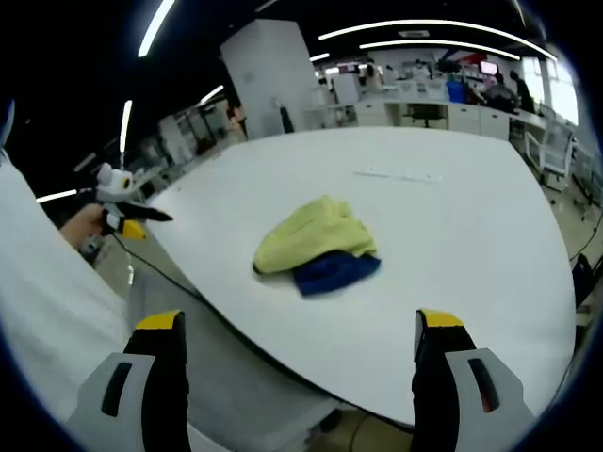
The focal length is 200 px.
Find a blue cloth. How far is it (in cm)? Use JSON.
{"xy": [334, 270], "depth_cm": 33.3}
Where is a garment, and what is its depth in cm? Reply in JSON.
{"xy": [323, 226], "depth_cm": 36.5}
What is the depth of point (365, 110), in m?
2.059
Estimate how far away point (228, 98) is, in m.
3.107
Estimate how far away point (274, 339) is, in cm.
29.9
